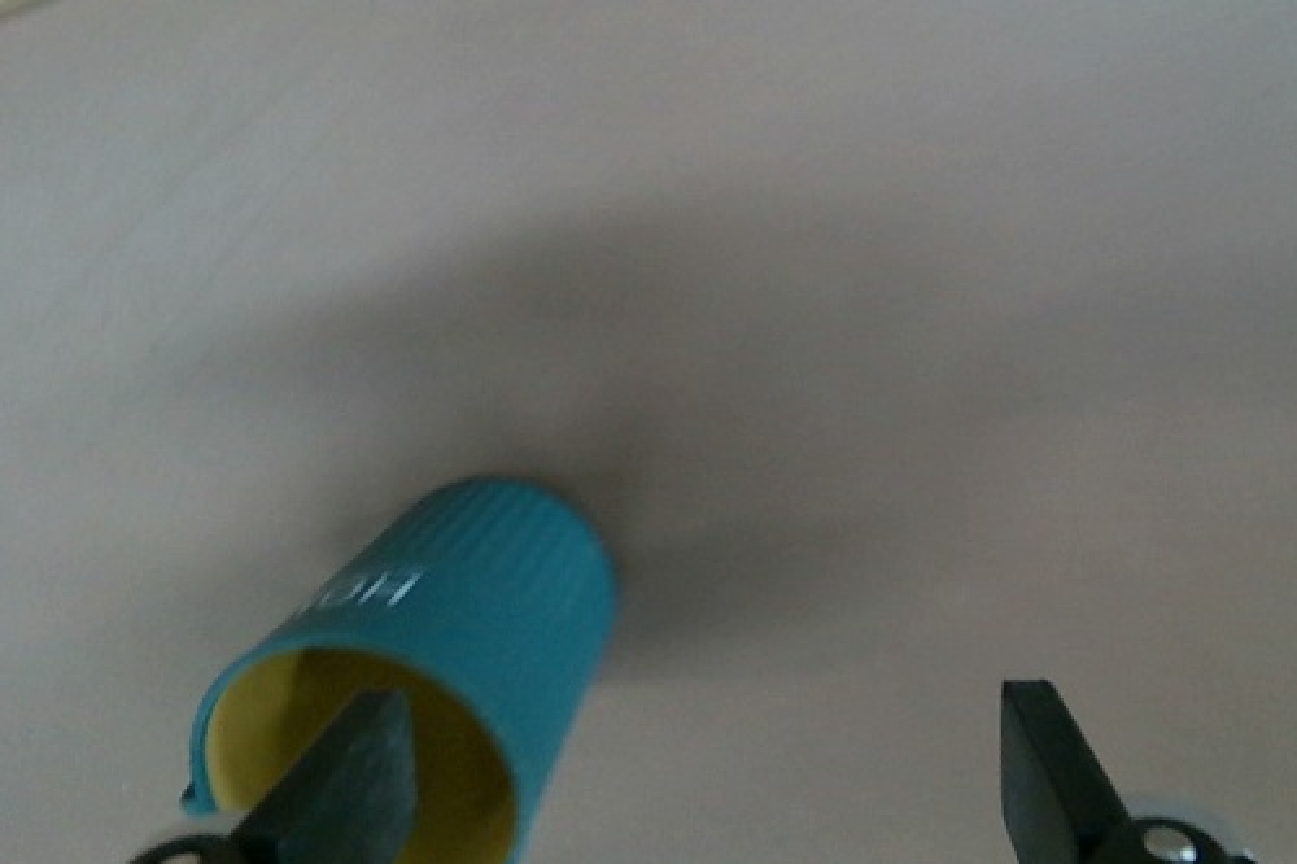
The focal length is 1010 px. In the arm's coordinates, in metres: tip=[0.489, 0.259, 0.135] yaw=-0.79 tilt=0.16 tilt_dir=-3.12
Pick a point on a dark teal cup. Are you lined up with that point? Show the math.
Dark teal cup: at (475, 611)
Going straight down, the gripper lands at: (781, 440)
Gap right in the picture ≈ -0.066 m
Gap up in the picture ≈ -0.019 m
Picture right, in the arm's axes = (cos(yaw), sin(yaw)) = (cos(-0.79), sin(-0.79)) = (0.704, -0.710)
Picture up, in the arm's axes = (-sin(yaw), cos(yaw)) = (0.710, 0.704)
Move = gap right · picture right + gap up · picture up = -0.066 · (0.704, -0.710) + (-0.019) · (0.710, 0.704) = (-0.060, 0.033) m
New position = tip + move = (0.489, 0.259) + (-0.060, 0.033) = (0.429, 0.292) m
Length of the move = √((-0.060)² + 0.033²) = 0.068 m
Lined up (within 0.02 m)? 0.068 ≥ 0.02, so no
